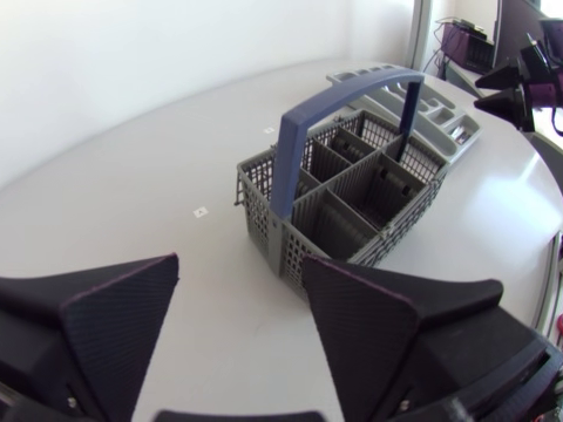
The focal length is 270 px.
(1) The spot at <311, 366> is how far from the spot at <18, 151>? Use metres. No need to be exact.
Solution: 0.72
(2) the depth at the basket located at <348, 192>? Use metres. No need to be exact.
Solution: 0.30
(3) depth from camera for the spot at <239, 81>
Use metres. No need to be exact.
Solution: 0.68
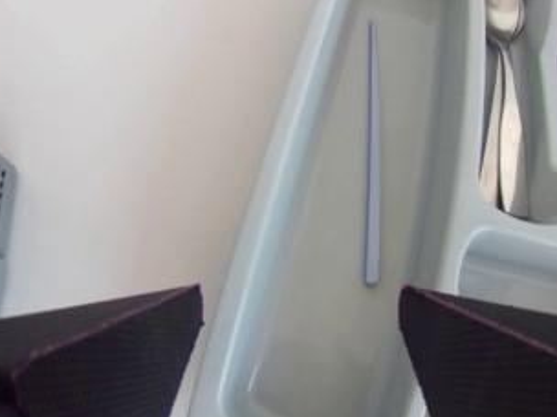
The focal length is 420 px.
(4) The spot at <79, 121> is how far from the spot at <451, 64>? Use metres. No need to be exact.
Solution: 0.23
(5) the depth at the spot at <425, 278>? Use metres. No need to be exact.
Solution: 0.18
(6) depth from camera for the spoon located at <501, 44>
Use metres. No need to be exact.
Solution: 0.24
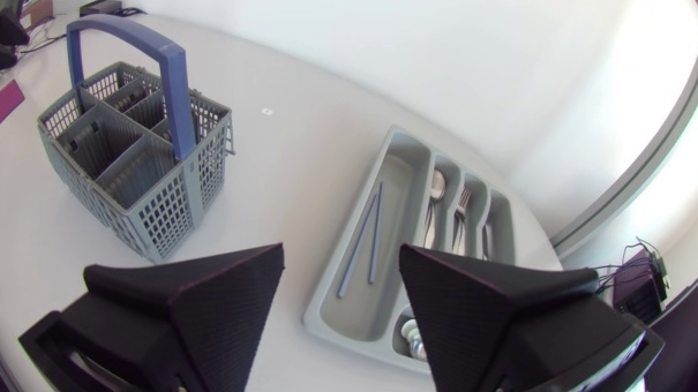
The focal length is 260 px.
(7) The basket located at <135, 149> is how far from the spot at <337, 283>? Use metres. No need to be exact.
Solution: 0.26
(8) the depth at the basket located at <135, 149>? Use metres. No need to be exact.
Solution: 0.18
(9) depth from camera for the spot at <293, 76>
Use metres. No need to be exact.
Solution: 0.55
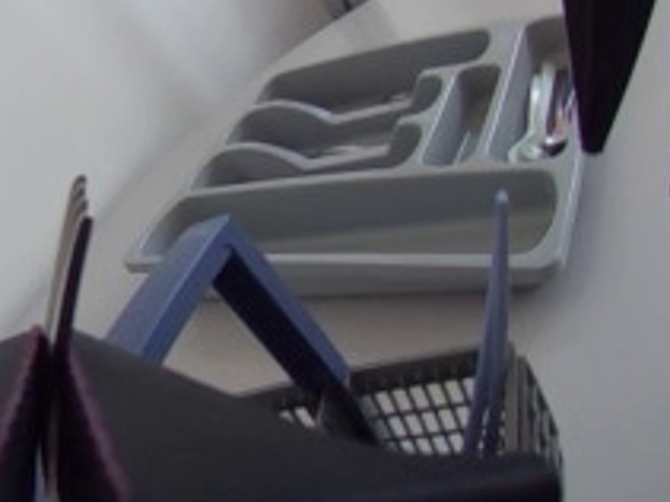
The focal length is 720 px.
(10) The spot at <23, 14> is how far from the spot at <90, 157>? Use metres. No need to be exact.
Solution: 0.20
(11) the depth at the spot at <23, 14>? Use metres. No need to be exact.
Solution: 0.78
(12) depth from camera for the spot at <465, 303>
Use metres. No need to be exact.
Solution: 0.45
